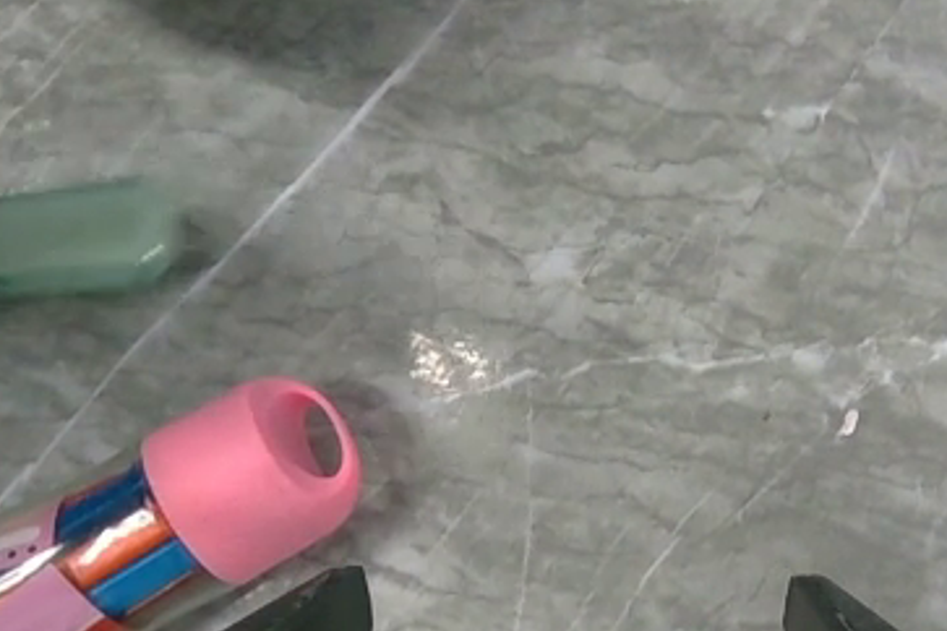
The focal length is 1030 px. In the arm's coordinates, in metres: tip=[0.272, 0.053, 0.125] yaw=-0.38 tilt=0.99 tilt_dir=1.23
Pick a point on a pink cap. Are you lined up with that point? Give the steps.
Pink cap: at (236, 481)
Where the gripper would land if it went straight down: (619, 592)
Offset right in the image ≈ -0.084 m
Offset up in the image ≈ 0.025 m
Image right, in the arm's axes = (cos(yaw), sin(yaw)) = (cos(-0.38), sin(-0.38)) = (0.929, -0.371)
Image up, in the arm's axes = (-sin(yaw), cos(yaw)) = (0.371, 0.929)
Move = offset right * image right + offset up * image up = -0.084 * (0.929, -0.371) + 0.025 * (0.371, 0.929) = (-0.069, 0.054) m
Target = tip + move = (0.272, 0.053) + (-0.069, 0.054) = (0.203, 0.107) m
Distance to move = sqrt((-0.069)^2 + 0.054^2) = 0.088 m
Lined up (within 0.02 m)? 0.088 >= 0.02, so no
